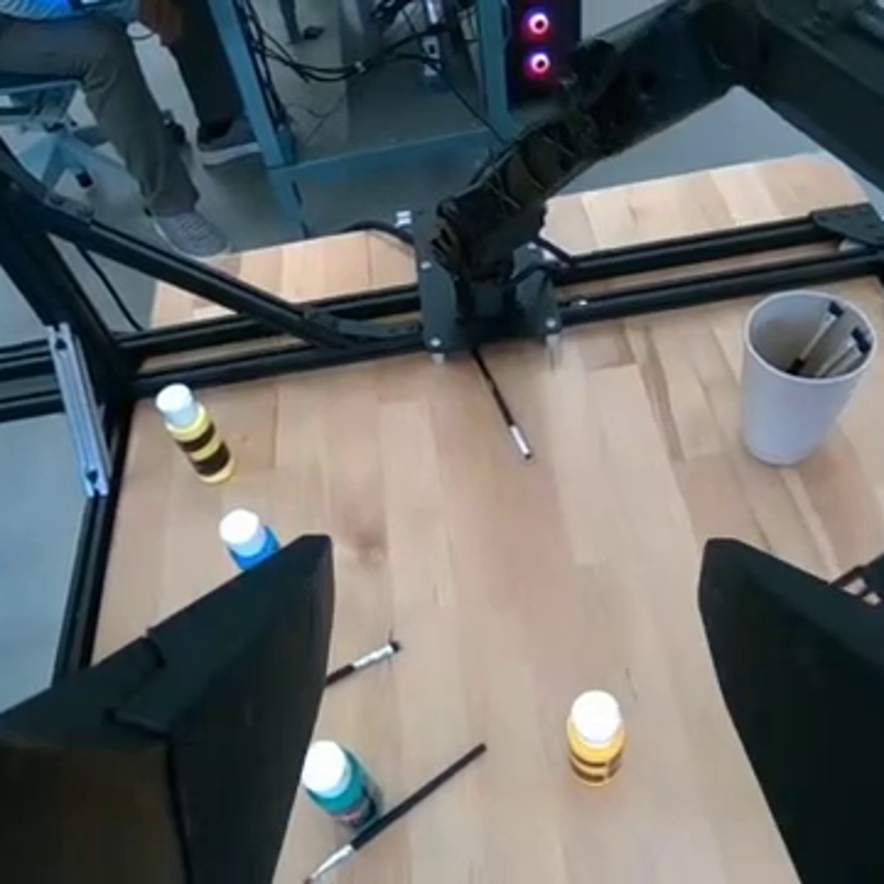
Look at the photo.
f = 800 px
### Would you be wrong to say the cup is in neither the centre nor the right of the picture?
yes

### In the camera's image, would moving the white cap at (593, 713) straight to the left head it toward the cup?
no

